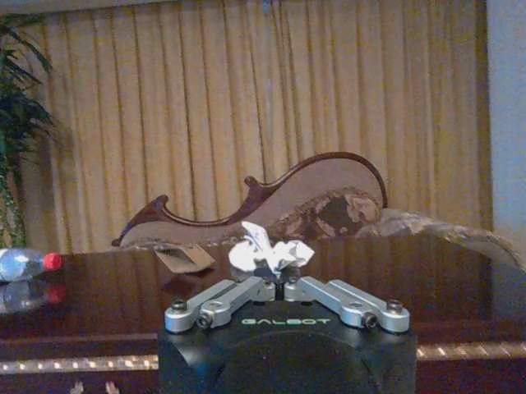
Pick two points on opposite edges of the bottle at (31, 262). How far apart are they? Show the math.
Real size: about 5.1 cm
Edge pixels: (31, 249), (31, 277)
Size in the image = 277 - 249 = 28 px
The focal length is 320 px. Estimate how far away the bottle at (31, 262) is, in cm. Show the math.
Distance from the camera = focal length * real size / size in the image = 320 * 5.1 / 28 = 58.3 cm
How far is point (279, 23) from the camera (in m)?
2.397
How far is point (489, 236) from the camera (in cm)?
105.4
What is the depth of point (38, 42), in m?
2.460
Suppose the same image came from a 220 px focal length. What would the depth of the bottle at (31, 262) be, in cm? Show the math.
Distance from the camera = focal length * real size / size in the image = 220 * 5.1 / 28 = 40.1 cm
